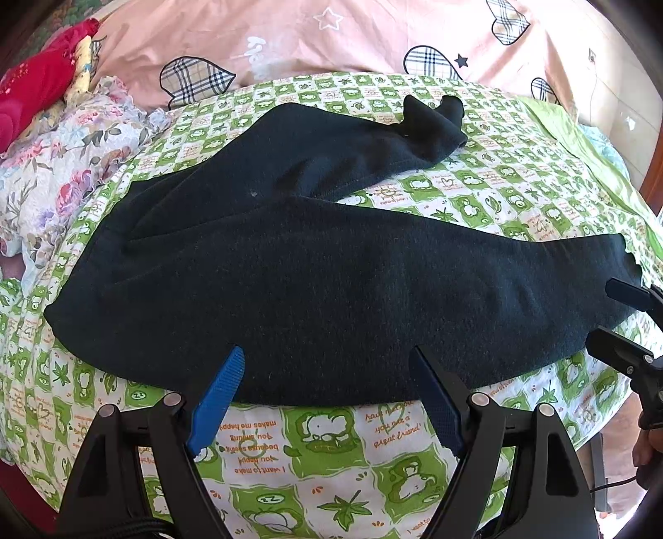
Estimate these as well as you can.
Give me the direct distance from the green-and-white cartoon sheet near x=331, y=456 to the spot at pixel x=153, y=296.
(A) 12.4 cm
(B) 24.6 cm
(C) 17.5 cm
(C)

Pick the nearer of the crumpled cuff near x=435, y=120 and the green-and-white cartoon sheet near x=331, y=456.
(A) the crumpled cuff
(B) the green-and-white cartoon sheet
(B)

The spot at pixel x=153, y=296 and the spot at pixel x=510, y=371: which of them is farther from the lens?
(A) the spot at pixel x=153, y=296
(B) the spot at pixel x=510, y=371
(A)

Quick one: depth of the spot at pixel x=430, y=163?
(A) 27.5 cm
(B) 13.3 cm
(A)

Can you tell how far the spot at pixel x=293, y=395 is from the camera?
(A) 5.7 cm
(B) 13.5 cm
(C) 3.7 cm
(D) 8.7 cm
(B)

